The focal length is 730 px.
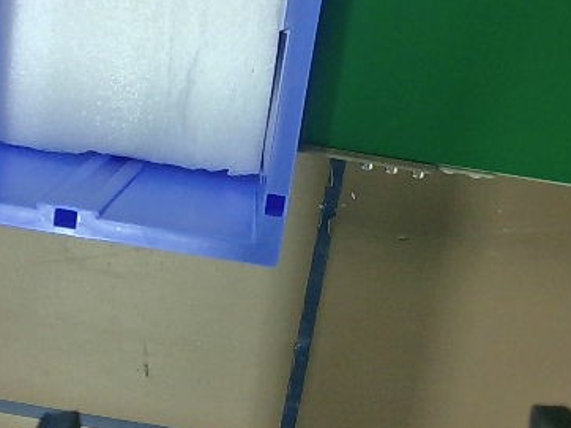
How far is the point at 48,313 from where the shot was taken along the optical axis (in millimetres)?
492

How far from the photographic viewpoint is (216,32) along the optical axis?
41.6 centimetres

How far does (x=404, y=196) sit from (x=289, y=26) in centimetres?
19.0

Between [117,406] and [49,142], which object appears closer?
[49,142]

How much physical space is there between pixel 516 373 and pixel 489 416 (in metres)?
0.035

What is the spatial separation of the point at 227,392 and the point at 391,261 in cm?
14.4

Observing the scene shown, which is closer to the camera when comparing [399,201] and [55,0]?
[55,0]

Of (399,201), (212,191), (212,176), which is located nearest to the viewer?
(212,191)

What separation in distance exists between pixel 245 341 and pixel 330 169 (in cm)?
13.1

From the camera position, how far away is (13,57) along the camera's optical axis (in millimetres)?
415

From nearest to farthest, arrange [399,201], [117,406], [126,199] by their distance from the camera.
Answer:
[126,199] < [399,201] < [117,406]

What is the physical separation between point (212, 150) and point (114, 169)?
0.193 ft

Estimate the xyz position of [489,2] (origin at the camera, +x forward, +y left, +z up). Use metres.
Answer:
(0.380, -0.106, 0.110)

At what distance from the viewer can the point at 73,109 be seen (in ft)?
1.390

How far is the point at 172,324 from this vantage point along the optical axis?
0.496m

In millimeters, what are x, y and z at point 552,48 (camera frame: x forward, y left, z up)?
(386, -139, 87)

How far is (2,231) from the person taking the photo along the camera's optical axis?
0.477 metres

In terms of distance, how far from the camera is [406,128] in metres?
0.393

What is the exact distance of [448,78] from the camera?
15.27 inches

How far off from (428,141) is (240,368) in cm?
21.0

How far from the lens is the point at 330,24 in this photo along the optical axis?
0.379 meters

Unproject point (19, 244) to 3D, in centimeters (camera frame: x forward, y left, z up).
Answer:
(47.9, 17.7, -2.0)
